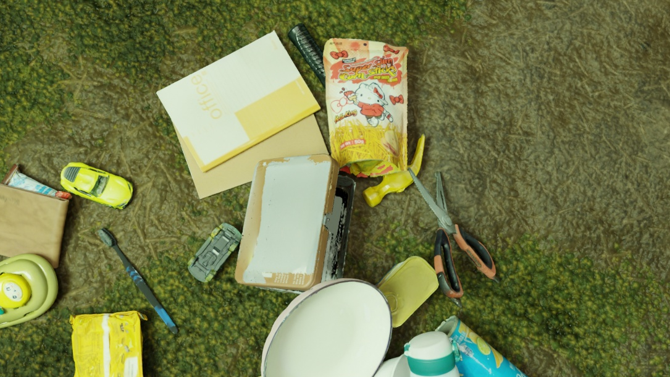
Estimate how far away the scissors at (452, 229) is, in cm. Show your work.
Edges: (408, 168), (459, 307)
True size across the line of sight ≈ 21.2 cm
Size in pixels = √((459 − 408)² + (307 − 168)²) = 148 px
Focal length ≈ 570 px
Distance = focal length × true size ÷ size in pixels = 570 × 21.2 ÷ 148 = 81.6 cm
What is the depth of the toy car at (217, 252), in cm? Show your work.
Edges: (234, 226), (194, 277)
True size across the line of sight ≈ 9.3 cm
Size in pixels = √((234 − 194)² + (277 − 226)²) = 65 px
Distance = focal length × true size ÷ size in pixels = 570 × 9.3 ÷ 65 = 81.6 cm
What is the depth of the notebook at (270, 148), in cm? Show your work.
Edges: (188, 168), (317, 123)
True size across the line of sight ≈ 20.8 cm
Size in pixels = √((317 − 188)² + (168 − 123)²) = 137 px
Distance = focal length × true size ÷ size in pixels = 570 × 20.8 ÷ 137 = 86.5 cm
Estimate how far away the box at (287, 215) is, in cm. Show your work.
Edges: (299, 155), (299, 293)
True size across the line of sight ≈ 18.6 cm
Size in pixels = 293 − 155 = 138 px
Distance = focal length × true size ÷ size in pixels = 570 × 18.6 ÷ 138 = 76.8 cm
